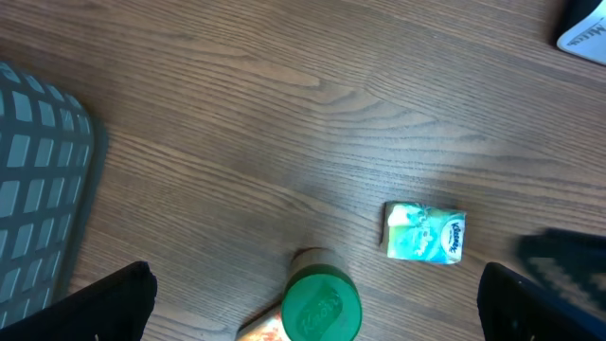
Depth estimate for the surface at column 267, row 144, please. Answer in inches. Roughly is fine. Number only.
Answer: 13
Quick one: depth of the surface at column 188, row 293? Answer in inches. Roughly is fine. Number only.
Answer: 13
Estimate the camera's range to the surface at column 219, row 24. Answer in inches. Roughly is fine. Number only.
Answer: 13
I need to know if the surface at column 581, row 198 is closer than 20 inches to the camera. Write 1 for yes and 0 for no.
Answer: 1
